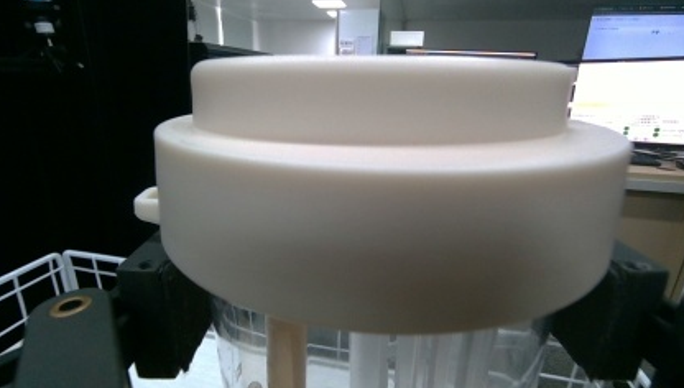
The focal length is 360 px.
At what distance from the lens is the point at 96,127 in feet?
3.818

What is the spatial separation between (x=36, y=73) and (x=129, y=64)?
24.8 centimetres

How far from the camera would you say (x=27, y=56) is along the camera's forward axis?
105.0cm

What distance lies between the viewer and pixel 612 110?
161.1 cm

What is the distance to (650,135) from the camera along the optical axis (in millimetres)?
1566

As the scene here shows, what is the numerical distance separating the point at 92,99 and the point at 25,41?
0.218m

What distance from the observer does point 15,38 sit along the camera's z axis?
3.387ft

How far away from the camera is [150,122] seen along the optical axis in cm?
125.3

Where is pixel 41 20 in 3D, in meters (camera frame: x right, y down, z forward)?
(-0.890, -0.515, 1.047)

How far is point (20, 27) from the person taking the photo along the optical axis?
3.381 ft

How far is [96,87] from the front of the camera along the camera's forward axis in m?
1.136

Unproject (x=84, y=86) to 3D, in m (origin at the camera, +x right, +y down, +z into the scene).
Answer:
(-0.818, -0.343, 1.121)

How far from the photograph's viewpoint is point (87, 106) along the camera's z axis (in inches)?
44.93

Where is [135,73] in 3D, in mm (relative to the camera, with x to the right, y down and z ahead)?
(-695, -407, 1191)
